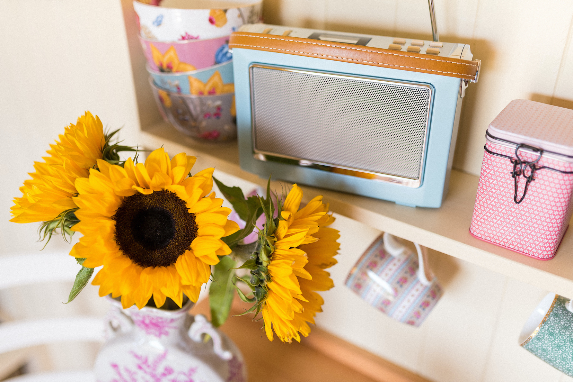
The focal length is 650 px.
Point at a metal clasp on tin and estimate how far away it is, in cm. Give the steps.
Pixel: (522, 168)
Edges: (516, 203), (529, 145)
Apparent size = √((529 − 516)² + (203 − 145)²) = 59 px
Real size ≈ 6.1 cm
Distance = focal length × real size / apparent size = 650 × 6.1 / 59 = 67.2 cm
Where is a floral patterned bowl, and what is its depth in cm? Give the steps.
Pixel: (185, 54)
Edges: (145, 55), (228, 52)
Apparent size = √((228 − 145)² + (55 − 52)²) = 83 px
Real size ≈ 11.1 cm
Distance = focal length × real size / apparent size = 650 × 11.1 / 83 = 86.9 cm
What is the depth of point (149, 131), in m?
1.013
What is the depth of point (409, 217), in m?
0.776
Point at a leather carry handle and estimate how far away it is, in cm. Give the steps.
Pixel: (355, 54)
Edges: (230, 37), (476, 70)
Apparent size = √((476 − 230)² + (70 − 37)²) = 248 px
Real size ≈ 27.8 cm
Distance = focal length × real size / apparent size = 650 × 27.8 / 248 = 72.9 cm
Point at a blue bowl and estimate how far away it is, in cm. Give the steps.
Pixel: (183, 76)
Edges: (155, 81), (231, 71)
Apparent size = √((231 − 155)² + (81 − 71)²) = 77 px
Real size ≈ 10.5 cm
Distance = focal length × real size / apparent size = 650 × 10.5 / 77 = 88.6 cm
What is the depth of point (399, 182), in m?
0.779
